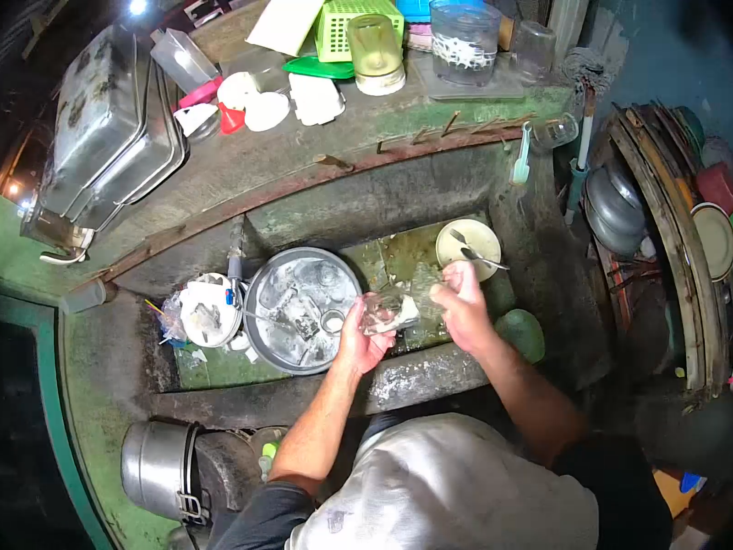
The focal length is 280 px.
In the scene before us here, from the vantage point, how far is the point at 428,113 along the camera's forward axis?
1.483 feet

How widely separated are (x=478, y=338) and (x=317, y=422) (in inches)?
10.95

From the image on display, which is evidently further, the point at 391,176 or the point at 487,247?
the point at 487,247

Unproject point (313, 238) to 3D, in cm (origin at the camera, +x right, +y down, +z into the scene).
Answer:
(-15.9, -11.0, 83.5)

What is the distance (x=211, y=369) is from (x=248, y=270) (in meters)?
0.468

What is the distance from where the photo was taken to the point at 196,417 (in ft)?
2.324

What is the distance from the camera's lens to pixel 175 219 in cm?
53.9

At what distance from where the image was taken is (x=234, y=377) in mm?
923

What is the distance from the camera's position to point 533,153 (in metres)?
0.557

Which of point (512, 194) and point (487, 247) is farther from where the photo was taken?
point (487, 247)

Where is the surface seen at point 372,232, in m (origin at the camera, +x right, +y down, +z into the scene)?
(0.020, -0.136, 0.911)

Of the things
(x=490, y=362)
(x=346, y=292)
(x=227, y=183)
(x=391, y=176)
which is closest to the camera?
(x=490, y=362)

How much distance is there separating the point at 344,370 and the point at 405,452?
0.180 m

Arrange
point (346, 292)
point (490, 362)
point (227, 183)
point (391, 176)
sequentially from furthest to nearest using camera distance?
point (346, 292), point (391, 176), point (227, 183), point (490, 362)

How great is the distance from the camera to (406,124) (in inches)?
18.85

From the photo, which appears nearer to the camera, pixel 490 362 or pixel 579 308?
pixel 490 362

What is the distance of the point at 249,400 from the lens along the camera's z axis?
705 millimetres

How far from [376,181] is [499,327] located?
0.462 m

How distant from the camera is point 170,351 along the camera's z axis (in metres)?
0.933

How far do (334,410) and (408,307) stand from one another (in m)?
0.207

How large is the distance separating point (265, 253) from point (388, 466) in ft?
2.311

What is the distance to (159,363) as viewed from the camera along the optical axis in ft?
2.768

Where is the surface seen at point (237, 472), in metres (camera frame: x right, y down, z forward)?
(-0.334, 0.511, 0.545)
